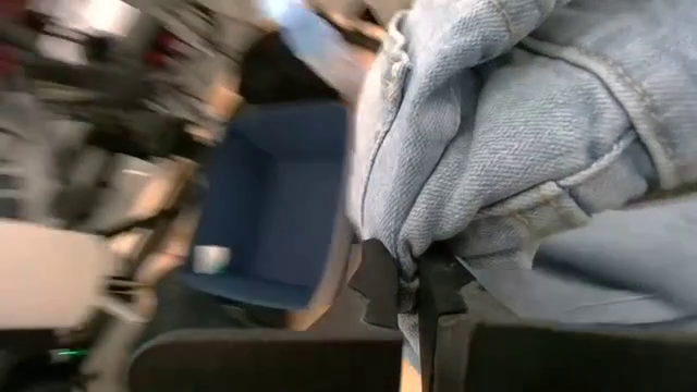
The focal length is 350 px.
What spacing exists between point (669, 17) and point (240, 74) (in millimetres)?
667

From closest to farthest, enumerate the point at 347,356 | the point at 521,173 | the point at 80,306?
the point at 347,356, the point at 521,173, the point at 80,306

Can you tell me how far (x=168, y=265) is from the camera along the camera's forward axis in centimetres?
72.5

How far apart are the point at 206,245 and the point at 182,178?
0.291 m

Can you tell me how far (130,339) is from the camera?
74.5 cm

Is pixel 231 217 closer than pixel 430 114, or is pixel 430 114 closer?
pixel 430 114

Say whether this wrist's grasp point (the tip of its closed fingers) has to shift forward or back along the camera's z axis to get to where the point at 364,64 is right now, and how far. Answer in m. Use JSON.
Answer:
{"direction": "forward", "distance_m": 0.434}

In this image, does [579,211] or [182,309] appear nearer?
[579,211]

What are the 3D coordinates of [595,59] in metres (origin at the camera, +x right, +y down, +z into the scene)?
(0.065, -0.037, 0.094)

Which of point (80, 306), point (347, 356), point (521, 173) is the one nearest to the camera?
point (347, 356)

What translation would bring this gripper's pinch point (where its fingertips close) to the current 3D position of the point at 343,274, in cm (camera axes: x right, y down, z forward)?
(-2.2, 7.8, 33.2)

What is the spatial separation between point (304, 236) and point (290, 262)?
51 mm

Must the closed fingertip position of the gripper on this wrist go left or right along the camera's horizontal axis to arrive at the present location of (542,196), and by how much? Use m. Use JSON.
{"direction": "right", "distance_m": 0.040}

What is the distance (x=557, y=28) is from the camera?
101 millimetres

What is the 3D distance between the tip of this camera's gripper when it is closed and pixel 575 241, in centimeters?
12.5

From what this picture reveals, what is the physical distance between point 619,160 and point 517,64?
3.8cm

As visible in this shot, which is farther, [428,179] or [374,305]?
[428,179]

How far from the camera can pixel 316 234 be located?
1.968 ft

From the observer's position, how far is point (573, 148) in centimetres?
8.9

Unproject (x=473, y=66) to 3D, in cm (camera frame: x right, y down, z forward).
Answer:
(3.5, -3.8, 10.3)

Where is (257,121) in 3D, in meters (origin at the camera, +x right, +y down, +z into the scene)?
(-0.161, -0.129, 0.598)

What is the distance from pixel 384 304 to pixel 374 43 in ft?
2.132

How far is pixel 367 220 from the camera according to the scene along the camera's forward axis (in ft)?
0.354

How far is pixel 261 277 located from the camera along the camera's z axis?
63.3cm

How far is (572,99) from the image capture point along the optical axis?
0.093 metres

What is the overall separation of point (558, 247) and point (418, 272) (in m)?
0.135

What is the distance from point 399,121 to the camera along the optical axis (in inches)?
3.93
